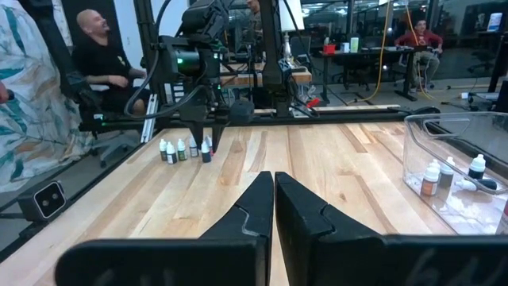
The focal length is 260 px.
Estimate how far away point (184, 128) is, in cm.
79.4
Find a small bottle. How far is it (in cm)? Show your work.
Pixel: (477, 167)
Edge pixels: (474, 178), (481, 154)
Size in pixels = sqrt((481 - 474)^2 + (178 - 154)^2) = 25 px
Actual size ≈ 3.7 cm
Depth = focal length * actual size / size in pixels = 260 * 3.7 / 25 = 38.5 cm
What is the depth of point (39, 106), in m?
2.560
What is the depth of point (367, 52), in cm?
394.6
